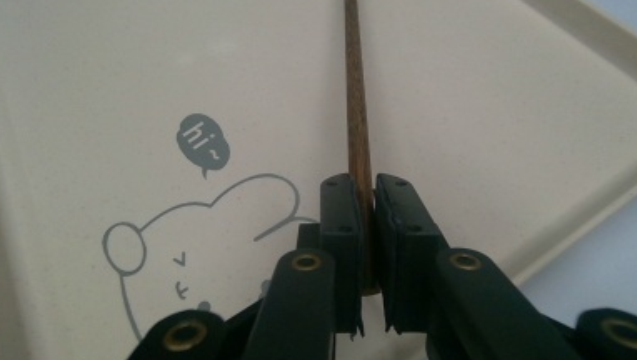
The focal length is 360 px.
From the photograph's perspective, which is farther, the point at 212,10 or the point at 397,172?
the point at 212,10

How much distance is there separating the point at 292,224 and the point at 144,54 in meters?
0.119

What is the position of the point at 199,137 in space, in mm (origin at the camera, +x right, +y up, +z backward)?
(-50, 18, -155)

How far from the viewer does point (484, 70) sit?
163 millimetres

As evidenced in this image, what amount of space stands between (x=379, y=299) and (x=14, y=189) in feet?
0.490

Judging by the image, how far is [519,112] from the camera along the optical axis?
0.151 meters

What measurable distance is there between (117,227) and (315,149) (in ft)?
0.266

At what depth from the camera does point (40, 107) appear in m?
0.168

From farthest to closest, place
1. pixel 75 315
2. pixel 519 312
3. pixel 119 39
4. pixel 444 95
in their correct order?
pixel 119 39, pixel 444 95, pixel 75 315, pixel 519 312

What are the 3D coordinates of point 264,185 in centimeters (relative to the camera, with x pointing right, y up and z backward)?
(-2.1, -0.2, -14.2)

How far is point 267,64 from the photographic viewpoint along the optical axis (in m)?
0.172

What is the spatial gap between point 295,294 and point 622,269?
12.3 centimetres

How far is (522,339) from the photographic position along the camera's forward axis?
0.051m

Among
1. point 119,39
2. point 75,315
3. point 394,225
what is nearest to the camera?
point 394,225

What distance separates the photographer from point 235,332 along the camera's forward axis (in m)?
0.062

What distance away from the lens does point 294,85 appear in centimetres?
16.5

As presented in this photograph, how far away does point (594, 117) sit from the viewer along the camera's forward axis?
5.79 inches

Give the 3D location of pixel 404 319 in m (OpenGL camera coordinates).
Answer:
(0.019, -0.031, -0.079)

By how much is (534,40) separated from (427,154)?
86mm

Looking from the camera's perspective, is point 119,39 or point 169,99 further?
point 119,39

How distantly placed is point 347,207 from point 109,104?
13.6cm

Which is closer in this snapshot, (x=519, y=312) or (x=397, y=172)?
(x=519, y=312)

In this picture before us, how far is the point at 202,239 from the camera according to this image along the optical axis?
5.25 inches
